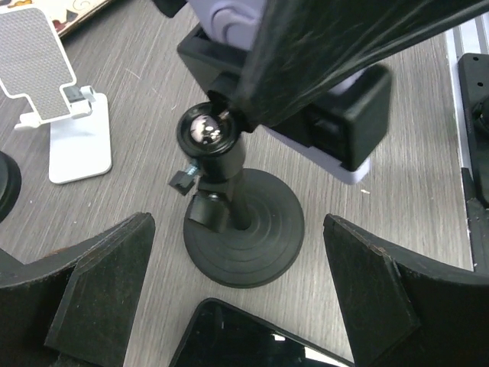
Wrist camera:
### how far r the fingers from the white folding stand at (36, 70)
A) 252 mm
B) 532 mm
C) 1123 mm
A

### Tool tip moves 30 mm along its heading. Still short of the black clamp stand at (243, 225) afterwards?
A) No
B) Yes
B

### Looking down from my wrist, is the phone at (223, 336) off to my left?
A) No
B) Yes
B

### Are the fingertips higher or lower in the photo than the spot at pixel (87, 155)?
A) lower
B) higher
A

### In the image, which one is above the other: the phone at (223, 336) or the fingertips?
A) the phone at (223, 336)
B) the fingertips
B

